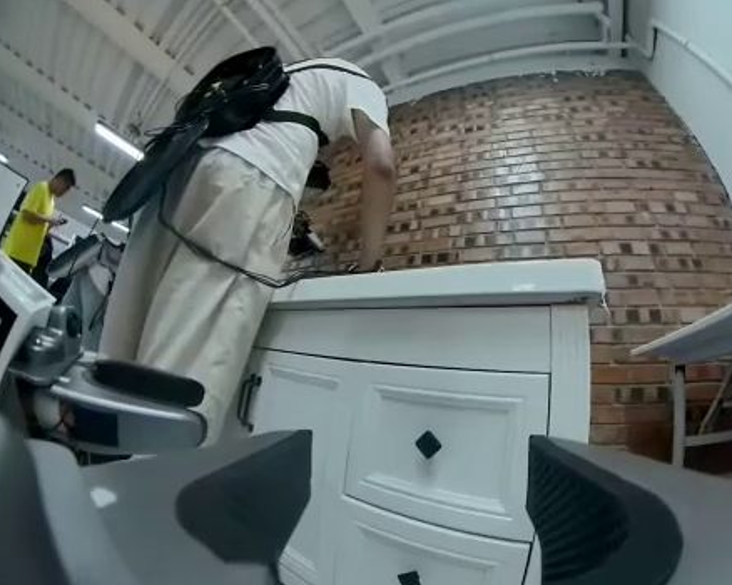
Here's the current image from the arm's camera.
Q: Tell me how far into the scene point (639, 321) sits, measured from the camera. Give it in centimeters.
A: 46.3 cm.
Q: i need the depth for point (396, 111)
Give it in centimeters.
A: 154.1 cm.
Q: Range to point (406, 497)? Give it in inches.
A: 11.3 in.
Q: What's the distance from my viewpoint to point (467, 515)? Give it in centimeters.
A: 23.3 cm.
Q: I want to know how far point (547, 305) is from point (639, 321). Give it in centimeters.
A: 57.1 cm.
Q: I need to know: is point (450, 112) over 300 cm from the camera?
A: No.
